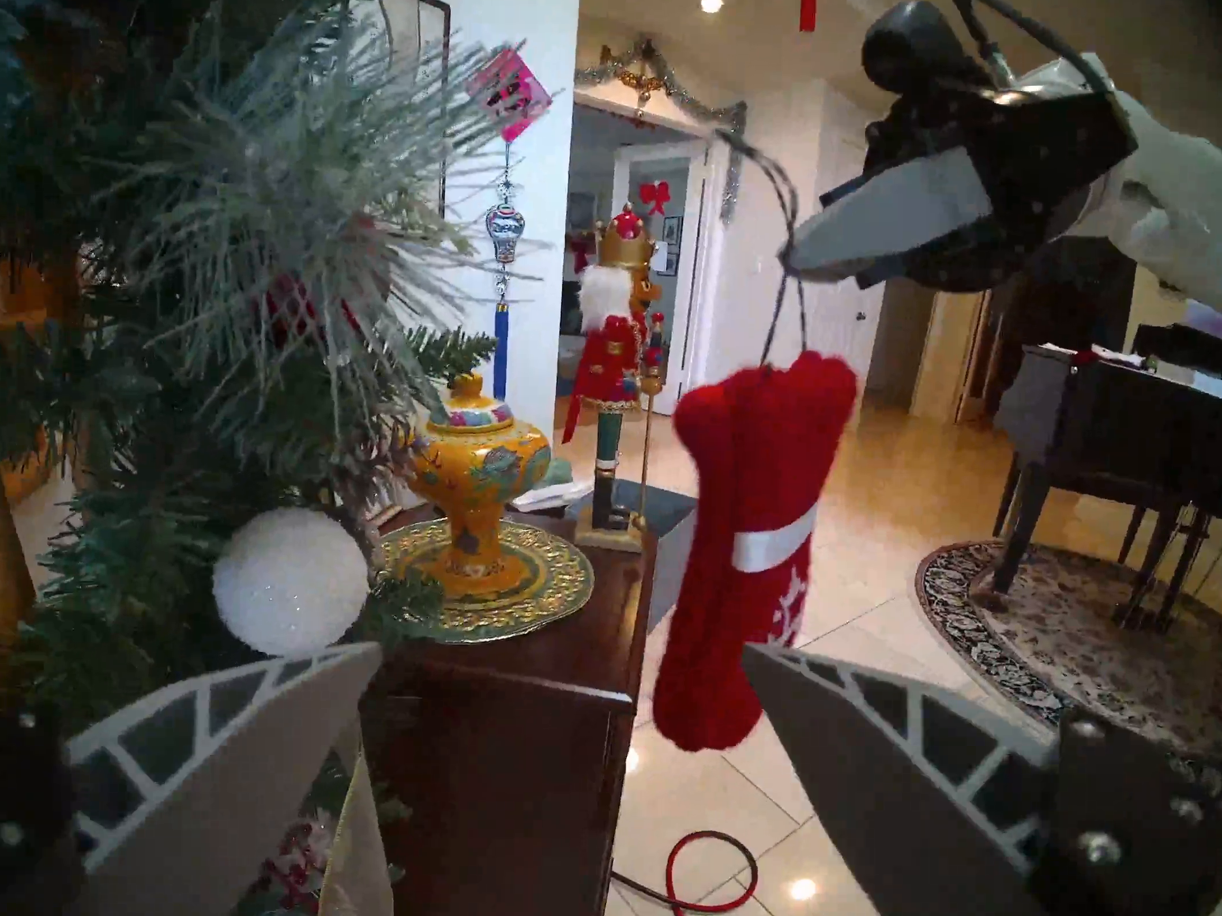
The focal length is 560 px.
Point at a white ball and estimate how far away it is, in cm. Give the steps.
Position in the image: (291, 570)
Edge pixels: (247, 643), (334, 521)
Size in pixels = √((334 − 247)² + (643 − 521)²) = 150 px
Real size ≈ 6.6 cm
Distance from the camera = focal length × real size / size in pixels = 560 × 6.6 / 150 = 24.6 cm
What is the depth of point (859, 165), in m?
3.468
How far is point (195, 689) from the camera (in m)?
0.075
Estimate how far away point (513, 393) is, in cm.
199.7
